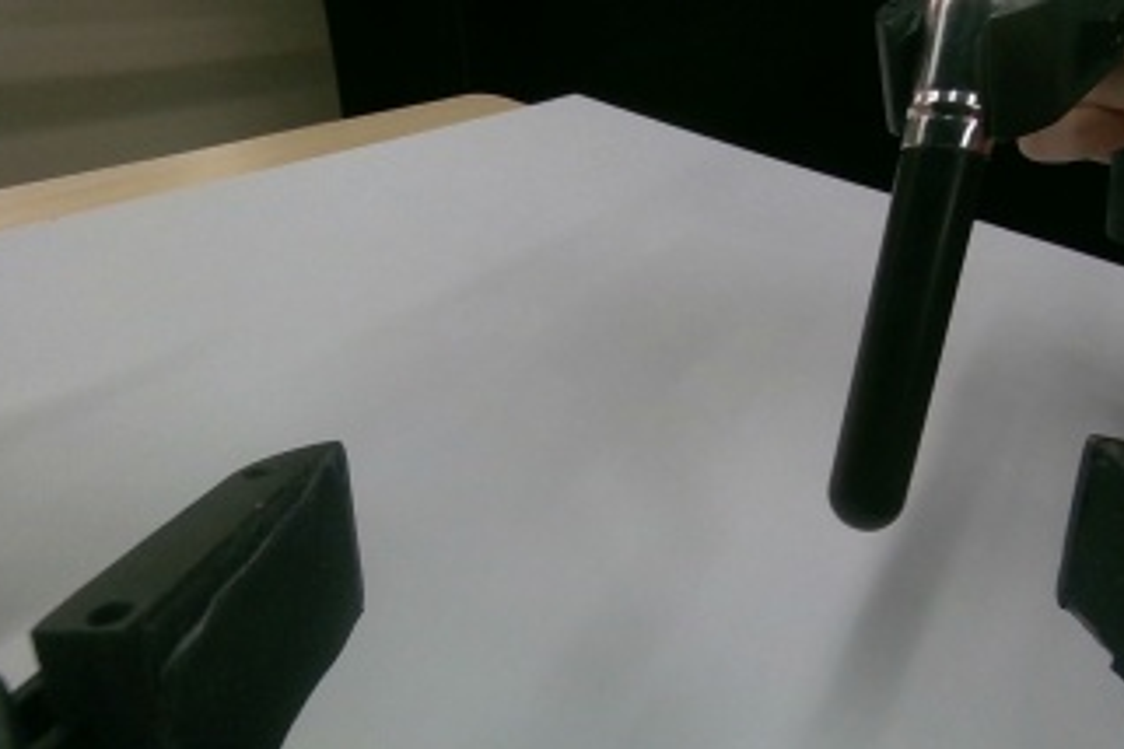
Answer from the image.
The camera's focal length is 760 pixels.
width across the glossy black handle near (940, 173) - 0.6 in
the glossy black handle near (940, 173) longest visible dimension - 2.9 in
